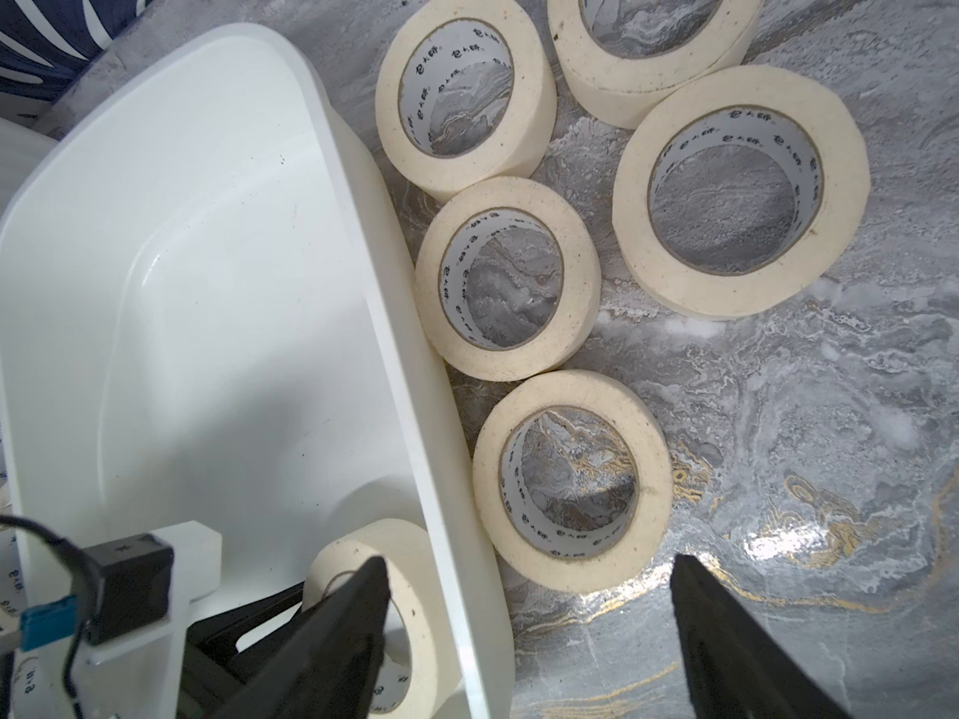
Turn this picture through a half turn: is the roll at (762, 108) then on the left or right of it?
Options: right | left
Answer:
left
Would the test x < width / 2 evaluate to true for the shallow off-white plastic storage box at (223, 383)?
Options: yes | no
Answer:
yes
